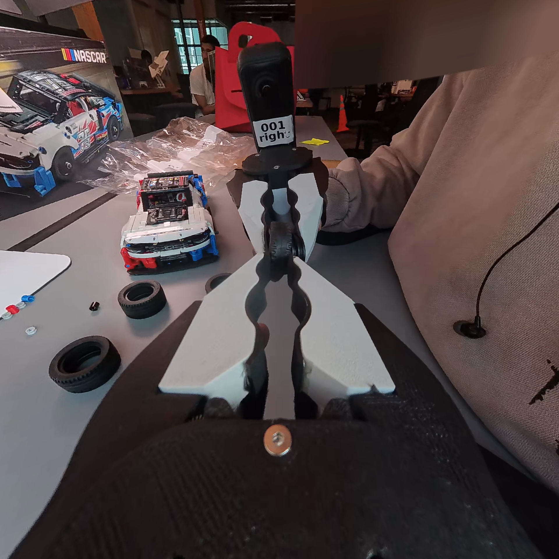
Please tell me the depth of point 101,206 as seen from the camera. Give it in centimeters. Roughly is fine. About 48 centimeters.
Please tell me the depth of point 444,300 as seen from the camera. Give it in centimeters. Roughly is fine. About 21 centimeters.
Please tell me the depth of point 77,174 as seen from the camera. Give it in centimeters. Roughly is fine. About 52 centimeters.
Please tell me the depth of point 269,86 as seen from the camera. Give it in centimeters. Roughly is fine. About 20 centimeters.
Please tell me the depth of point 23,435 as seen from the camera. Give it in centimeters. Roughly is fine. About 17 centimeters.
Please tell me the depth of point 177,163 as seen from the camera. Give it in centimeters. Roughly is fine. About 58 centimeters.
